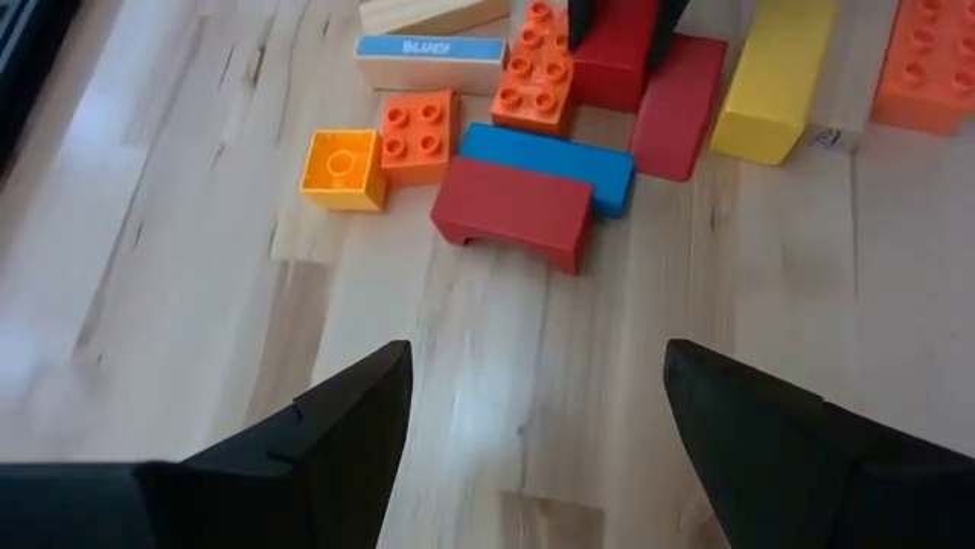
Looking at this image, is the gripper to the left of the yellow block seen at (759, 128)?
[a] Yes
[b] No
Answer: a
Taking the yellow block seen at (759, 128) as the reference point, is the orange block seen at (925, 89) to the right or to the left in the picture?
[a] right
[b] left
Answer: a
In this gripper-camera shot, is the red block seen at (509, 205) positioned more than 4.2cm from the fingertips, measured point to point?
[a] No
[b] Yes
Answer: b
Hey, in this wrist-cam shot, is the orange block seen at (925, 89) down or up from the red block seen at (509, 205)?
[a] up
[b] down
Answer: a
